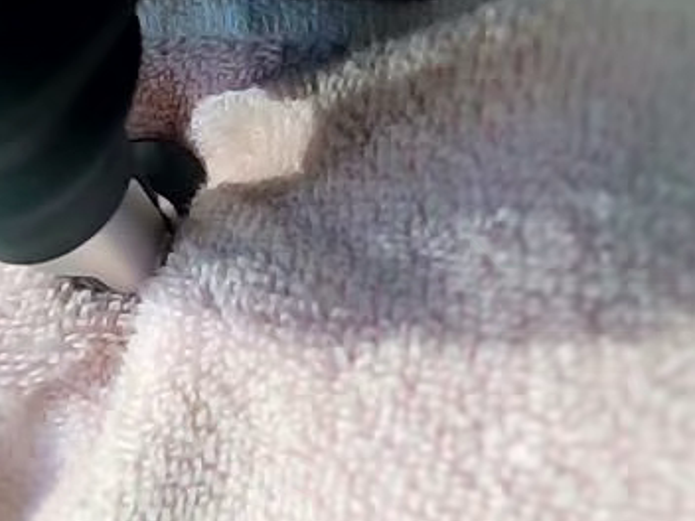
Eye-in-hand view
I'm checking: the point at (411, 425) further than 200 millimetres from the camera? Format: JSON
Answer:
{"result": false}
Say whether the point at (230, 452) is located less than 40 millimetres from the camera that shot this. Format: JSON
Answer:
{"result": false}
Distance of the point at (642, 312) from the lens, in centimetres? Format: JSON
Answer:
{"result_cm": 10.2}
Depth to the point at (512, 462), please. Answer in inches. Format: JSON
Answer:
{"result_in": 3.7}
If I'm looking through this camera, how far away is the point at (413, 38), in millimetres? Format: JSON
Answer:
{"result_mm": 96}
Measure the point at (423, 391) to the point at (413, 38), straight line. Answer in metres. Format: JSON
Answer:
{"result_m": 0.051}
